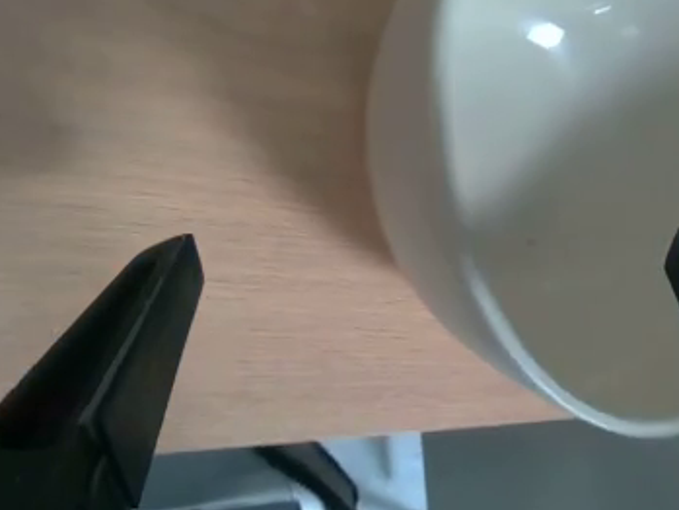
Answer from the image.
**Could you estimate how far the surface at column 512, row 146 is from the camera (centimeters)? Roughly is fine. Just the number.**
20

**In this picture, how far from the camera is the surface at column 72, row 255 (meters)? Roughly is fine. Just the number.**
0.14

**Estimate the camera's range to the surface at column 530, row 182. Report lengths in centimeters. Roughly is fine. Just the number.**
20

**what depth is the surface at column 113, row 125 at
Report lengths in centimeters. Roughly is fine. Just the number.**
15

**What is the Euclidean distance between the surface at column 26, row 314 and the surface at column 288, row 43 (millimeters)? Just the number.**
89

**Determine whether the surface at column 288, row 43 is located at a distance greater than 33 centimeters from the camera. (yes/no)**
no

